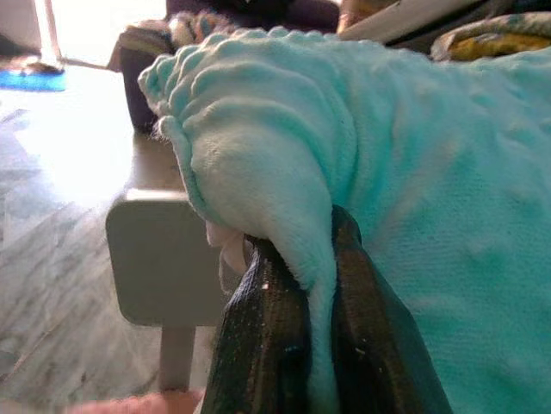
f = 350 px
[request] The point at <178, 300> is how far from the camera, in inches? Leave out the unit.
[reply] 17.3
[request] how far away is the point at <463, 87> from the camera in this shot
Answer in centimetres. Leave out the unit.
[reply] 14.5
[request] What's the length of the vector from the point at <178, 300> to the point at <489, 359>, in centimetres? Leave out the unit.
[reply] 40.2
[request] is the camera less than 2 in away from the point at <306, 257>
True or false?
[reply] False
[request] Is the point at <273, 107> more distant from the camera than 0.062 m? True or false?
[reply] True
